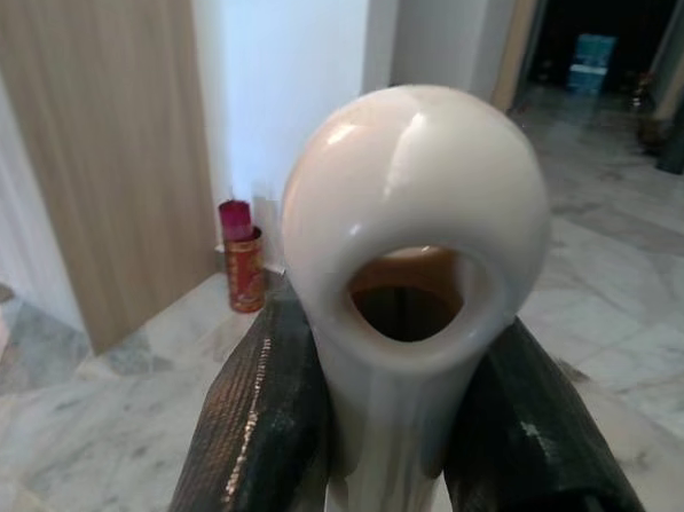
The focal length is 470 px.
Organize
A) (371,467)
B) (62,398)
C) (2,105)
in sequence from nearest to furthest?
(371,467)
(2,105)
(62,398)

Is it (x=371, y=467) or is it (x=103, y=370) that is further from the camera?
(x=103, y=370)

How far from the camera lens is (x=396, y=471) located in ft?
0.239

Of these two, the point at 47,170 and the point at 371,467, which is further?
the point at 47,170

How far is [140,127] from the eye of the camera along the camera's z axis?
40.56 inches

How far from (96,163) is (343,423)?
41.41 inches

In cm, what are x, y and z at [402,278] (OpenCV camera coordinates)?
(0.8, 0.3, 6.5)

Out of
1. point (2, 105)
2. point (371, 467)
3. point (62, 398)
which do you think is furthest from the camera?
point (62, 398)

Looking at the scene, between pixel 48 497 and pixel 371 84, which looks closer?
pixel 48 497

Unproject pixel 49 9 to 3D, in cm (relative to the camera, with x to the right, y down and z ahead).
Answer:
(-52.1, -43.9, 82.6)

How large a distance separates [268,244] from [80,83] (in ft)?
1.901

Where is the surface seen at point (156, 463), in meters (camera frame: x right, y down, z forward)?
(-0.357, 0.399, 0.892)

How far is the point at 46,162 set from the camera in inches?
34.53

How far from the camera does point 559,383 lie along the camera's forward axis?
66 mm

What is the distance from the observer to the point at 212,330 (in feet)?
3.942

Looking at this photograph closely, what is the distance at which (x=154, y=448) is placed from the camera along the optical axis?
0.915 metres

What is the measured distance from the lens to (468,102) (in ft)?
0.198

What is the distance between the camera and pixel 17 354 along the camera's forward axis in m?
1.092

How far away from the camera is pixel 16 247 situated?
3.416 feet

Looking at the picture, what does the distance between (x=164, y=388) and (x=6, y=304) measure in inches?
22.16

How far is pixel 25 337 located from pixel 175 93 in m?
0.701

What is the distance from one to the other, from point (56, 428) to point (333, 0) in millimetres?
1028

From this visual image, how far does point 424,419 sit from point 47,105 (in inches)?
39.89
